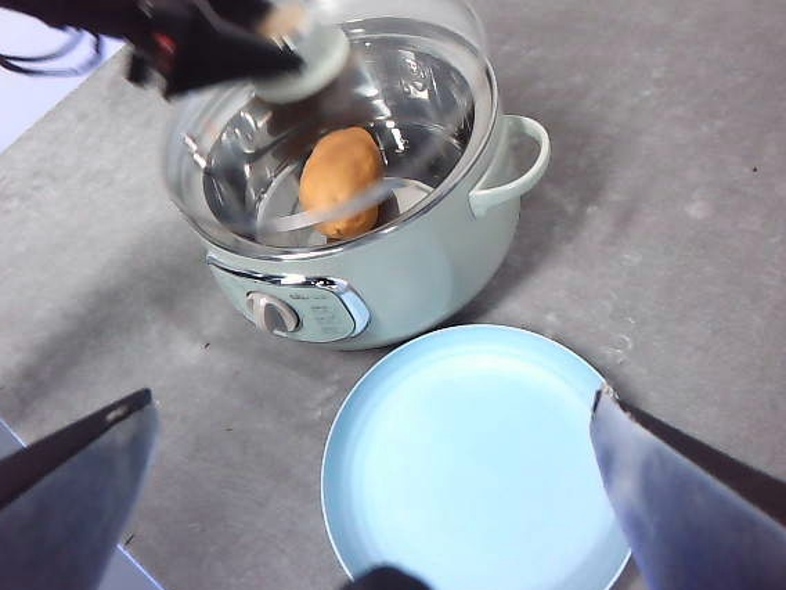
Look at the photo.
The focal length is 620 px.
Please give the horizontal and the vertical move that line up the jaws with the plate at 476,468. I need it in inches. Count right and down as positive.
Answer:
(+2.6, +7.3)
Need the left-right offset of the golden-brown potato at 341,177 wrt the fingertips. I need it in inches. Count right as positive.
Answer:
-1.0
Give the horizontal offset in the image from the fingertips to the steamer at 379,254. I need it in inches. Count right as positive.
Answer:
+0.1
how far do the fingers have to go forward to get to the plate at 476,468
I need it in inches.
Answer:
8.6
